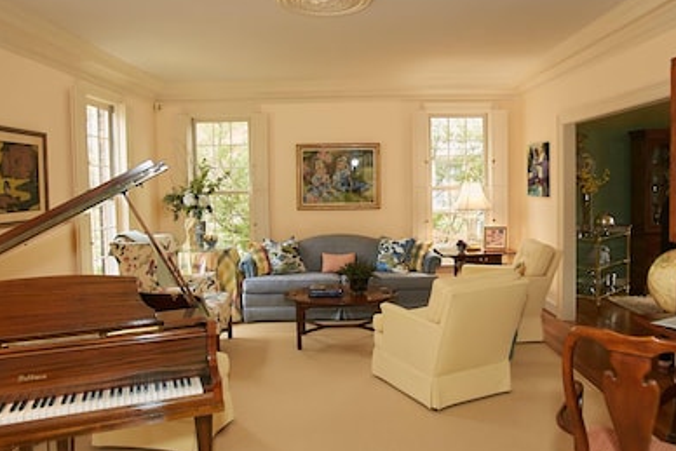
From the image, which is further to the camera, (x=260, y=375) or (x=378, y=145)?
(x=378, y=145)

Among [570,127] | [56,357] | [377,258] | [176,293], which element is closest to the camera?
[56,357]

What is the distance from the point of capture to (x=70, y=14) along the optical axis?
3658mm

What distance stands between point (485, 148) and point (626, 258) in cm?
225

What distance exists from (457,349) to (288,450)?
122 centimetres

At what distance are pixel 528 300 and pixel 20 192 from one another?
4229 millimetres

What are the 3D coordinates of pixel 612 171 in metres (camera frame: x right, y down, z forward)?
(3.64, -0.72, 6.29)

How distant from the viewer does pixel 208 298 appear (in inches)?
179

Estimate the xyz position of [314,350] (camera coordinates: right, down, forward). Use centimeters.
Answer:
(-20, 113, 450)

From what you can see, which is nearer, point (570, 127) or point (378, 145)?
point (570, 127)

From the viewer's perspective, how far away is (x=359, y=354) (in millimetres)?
4385

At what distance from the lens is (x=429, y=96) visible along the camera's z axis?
6137mm

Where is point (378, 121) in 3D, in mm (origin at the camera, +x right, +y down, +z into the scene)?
(539, -1354, 6217)

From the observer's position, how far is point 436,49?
15.0 ft

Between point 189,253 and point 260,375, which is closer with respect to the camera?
point 260,375

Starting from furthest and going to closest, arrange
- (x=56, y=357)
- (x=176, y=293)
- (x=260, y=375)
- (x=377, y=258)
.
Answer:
(x=377, y=258) > (x=260, y=375) > (x=176, y=293) > (x=56, y=357)

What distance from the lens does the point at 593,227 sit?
5.80 meters

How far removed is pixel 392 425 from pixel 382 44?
3203 millimetres

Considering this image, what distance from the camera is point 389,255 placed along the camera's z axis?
5836mm

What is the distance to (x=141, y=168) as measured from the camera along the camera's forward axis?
2198 mm

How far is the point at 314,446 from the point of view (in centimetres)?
290

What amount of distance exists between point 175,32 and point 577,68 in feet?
12.0

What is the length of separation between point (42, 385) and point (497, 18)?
146 inches
